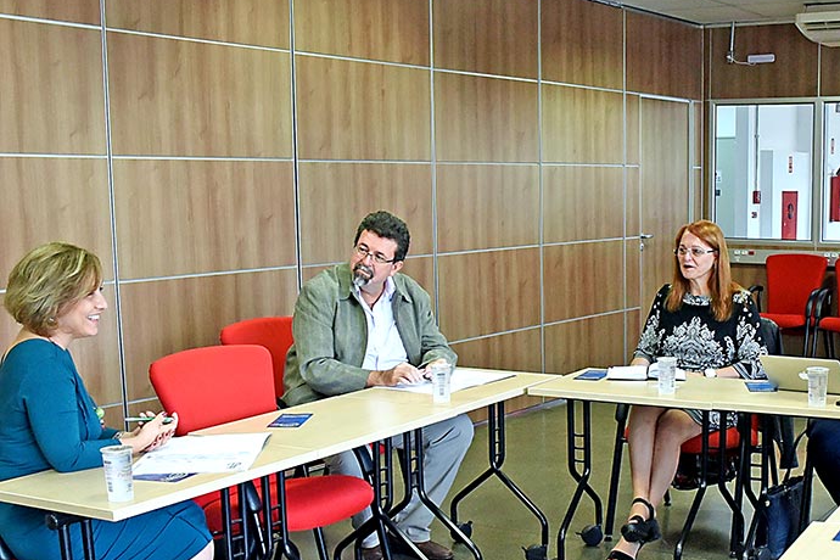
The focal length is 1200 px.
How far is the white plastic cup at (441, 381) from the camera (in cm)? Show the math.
Edges: (441, 360), (441, 402)
Actual size ≈ 15.4 cm
Size in the image = 402 - 360 = 42 px
Distance = focal length · actual size / size in the image = 1200 · 15.4 / 42 = 440.0 cm
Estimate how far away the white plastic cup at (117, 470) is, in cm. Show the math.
Edges: (116, 445), (123, 502)
Actual size ≈ 14.5 cm
Size in the image = √((123 - 116)² + (502 - 445)²) = 57 px
Distance = focal length · actual size / size in the image = 1200 · 14.5 / 57 = 305.3 cm
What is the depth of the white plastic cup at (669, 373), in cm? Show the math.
Edges: (667, 357), (668, 395)
Actual size ≈ 14.7 cm
Size in the image = √((668 - 667)² + (395 - 357)²) = 38 px
Distance = focal length · actual size / size in the image = 1200 · 14.7 / 38 = 464.2 cm
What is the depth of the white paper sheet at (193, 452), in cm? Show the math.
Edges: (138, 458), (262, 451)
Actual size ≈ 36.1 cm
Size in the image = √((262 - 138)² + (458 - 451)²) = 124 px
Distance = focal length · actual size / size in the image = 1200 · 36.1 / 124 = 349.4 cm
